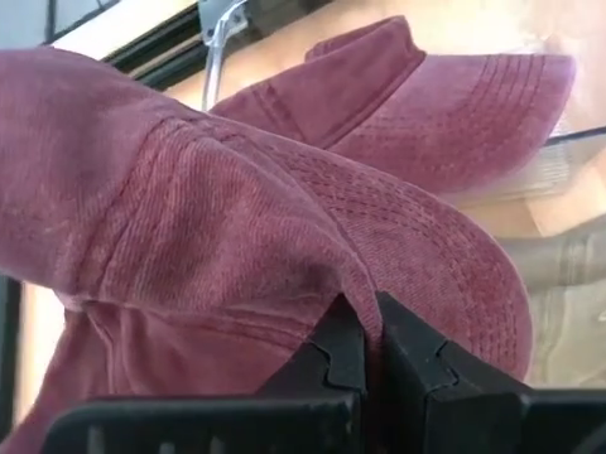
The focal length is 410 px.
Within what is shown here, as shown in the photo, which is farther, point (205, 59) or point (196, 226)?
point (205, 59)

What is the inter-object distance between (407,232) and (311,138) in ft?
0.33

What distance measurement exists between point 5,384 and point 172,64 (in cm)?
36.5

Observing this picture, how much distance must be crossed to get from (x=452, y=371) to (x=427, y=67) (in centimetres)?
17.7

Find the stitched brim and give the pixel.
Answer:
[383,283]

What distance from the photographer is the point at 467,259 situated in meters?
0.12

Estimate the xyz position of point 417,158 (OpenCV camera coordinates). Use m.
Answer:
(0.054, -0.032, 0.190)

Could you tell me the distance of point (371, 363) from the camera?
0.284 feet

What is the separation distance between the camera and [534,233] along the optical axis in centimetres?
26.1

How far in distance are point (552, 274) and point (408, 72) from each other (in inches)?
5.04

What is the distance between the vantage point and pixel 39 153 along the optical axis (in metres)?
0.12

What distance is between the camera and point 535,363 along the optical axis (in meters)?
0.22

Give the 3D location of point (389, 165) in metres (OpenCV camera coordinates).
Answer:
(0.041, -0.029, 0.194)

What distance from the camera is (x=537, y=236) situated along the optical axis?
25.9 cm

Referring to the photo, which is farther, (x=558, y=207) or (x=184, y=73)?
(x=184, y=73)

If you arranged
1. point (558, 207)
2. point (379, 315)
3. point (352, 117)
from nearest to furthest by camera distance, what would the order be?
1. point (379, 315)
2. point (352, 117)
3. point (558, 207)

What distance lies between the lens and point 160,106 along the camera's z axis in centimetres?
13.2

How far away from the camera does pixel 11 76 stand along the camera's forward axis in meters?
0.13
